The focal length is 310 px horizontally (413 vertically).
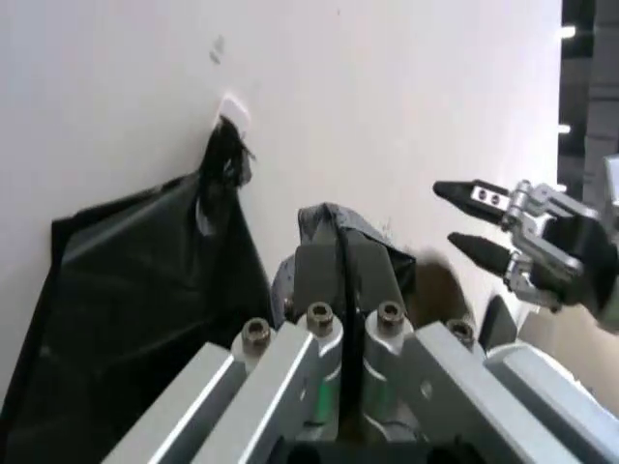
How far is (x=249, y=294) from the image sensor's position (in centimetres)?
46.8

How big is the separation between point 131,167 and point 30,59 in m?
0.109

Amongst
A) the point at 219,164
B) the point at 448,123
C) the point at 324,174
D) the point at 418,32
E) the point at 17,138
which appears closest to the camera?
the point at 17,138

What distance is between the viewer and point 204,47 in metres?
0.396

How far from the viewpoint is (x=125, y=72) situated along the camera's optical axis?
13.25 inches

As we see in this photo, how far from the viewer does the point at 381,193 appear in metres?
0.786

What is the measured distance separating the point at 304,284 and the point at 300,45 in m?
0.473

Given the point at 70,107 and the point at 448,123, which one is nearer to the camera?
the point at 70,107

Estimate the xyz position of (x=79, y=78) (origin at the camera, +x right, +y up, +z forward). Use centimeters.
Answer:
(-22.8, 11.6, 30.9)

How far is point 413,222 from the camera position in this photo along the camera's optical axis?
952mm

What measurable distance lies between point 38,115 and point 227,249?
22.9 centimetres

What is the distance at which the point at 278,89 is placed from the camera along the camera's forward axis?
49.3cm

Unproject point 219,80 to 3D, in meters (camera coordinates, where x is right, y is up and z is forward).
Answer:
(-0.120, 0.154, 0.418)

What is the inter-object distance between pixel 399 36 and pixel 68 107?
0.643m

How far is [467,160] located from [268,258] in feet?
3.084

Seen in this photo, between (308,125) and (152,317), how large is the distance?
34.0cm

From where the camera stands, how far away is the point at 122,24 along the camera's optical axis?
12.88 inches

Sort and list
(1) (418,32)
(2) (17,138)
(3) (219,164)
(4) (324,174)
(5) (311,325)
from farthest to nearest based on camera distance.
1. (1) (418,32)
2. (4) (324,174)
3. (3) (219,164)
4. (2) (17,138)
5. (5) (311,325)

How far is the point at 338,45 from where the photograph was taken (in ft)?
1.885

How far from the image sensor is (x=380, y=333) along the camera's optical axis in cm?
8.9

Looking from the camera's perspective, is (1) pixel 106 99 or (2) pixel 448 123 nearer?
(1) pixel 106 99

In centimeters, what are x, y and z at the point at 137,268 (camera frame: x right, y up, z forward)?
(-19.1, -2.8, 34.9)

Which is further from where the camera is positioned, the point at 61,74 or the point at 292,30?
the point at 292,30
